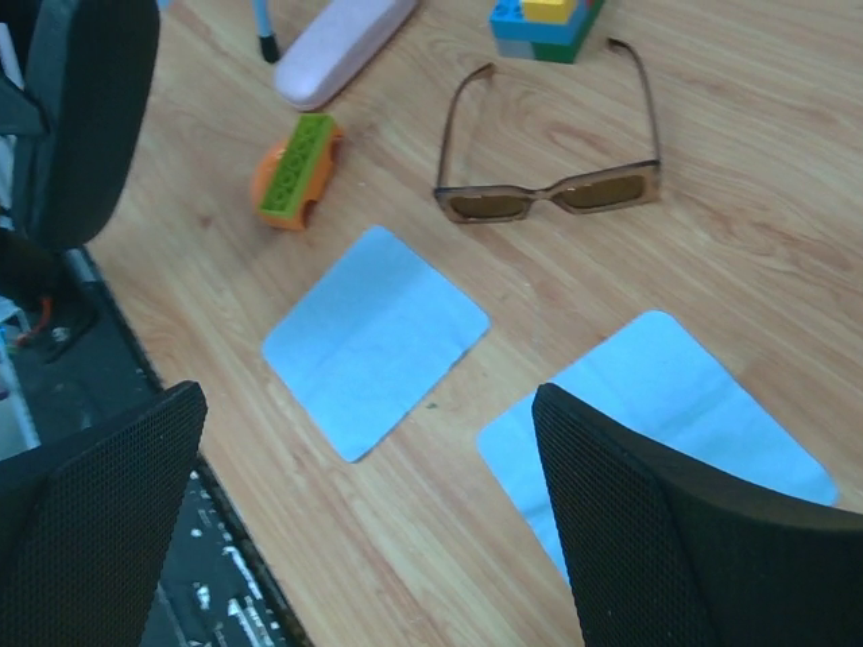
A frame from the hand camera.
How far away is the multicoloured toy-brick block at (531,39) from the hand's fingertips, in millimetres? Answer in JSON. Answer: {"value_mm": 391}
